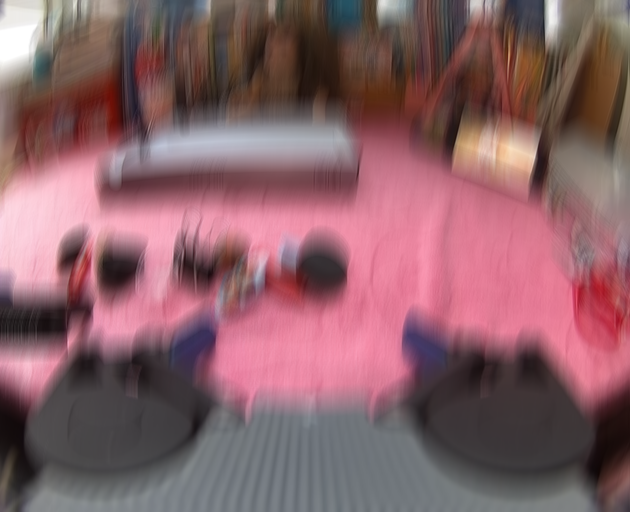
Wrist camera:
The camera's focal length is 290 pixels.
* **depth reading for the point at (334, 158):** 27.0 cm
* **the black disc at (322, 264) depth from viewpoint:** 18.3 cm
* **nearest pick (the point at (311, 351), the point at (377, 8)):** the point at (311, 351)
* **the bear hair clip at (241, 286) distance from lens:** 17.0 cm
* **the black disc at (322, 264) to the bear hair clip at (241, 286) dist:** 5.1 cm
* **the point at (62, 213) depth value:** 25.5 cm
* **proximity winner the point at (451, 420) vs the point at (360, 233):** the point at (451, 420)
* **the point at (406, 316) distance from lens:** 16.8 cm
